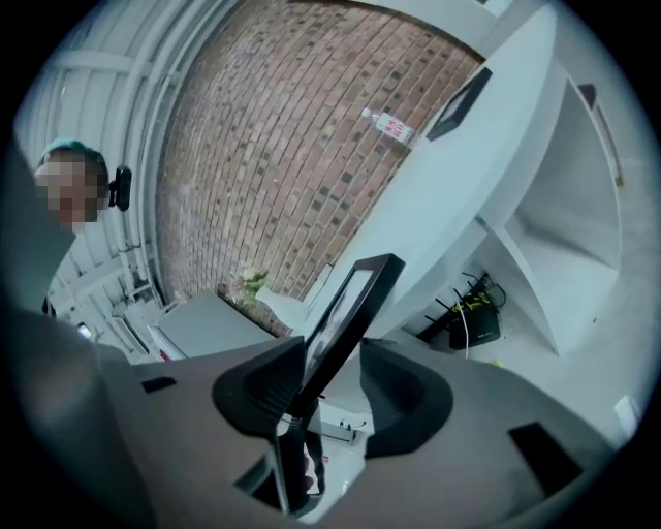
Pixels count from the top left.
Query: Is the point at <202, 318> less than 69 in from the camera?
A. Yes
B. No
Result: A
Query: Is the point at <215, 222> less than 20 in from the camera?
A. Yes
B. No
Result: B
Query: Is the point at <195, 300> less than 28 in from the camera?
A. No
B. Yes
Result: A
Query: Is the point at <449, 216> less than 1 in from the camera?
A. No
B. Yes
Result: A
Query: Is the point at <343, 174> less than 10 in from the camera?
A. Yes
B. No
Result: B
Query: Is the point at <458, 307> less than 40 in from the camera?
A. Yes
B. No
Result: A
